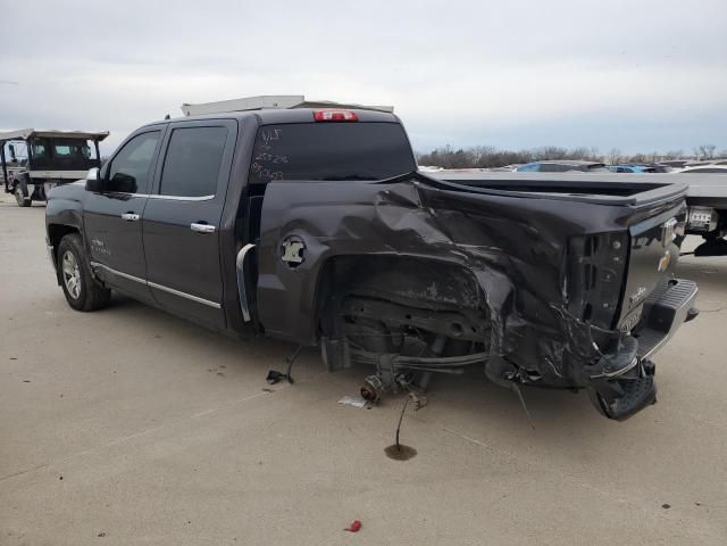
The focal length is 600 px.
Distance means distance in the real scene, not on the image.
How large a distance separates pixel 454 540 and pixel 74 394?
9.86 ft

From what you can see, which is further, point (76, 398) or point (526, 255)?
point (76, 398)

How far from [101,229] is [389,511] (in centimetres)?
417

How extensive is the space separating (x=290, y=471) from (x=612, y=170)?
16806 millimetres

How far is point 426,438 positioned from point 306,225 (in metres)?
1.52

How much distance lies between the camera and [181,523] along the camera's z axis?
2838 millimetres

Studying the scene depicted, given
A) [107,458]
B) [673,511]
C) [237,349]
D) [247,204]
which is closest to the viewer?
[673,511]

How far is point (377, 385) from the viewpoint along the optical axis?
407 centimetres

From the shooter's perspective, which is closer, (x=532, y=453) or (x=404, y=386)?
(x=532, y=453)

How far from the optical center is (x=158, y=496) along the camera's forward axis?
3055 millimetres

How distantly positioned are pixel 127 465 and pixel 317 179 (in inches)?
93.5

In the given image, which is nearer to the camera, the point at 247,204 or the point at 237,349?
the point at 247,204

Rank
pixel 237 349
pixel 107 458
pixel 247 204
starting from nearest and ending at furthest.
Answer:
pixel 107 458 < pixel 247 204 < pixel 237 349

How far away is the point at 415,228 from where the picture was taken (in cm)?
332

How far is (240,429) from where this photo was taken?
3783 mm

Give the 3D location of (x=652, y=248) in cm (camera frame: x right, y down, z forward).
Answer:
(164, -14, 338)

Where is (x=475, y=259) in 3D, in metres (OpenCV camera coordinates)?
(0.59, -0.07, 3.16)

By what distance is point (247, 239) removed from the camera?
423cm

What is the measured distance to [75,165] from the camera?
73.6 feet

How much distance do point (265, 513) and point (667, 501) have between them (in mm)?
2001

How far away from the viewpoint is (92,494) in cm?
308

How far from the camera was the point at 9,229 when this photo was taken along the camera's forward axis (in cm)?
1534

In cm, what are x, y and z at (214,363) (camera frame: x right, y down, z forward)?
(-124, 75, 495)
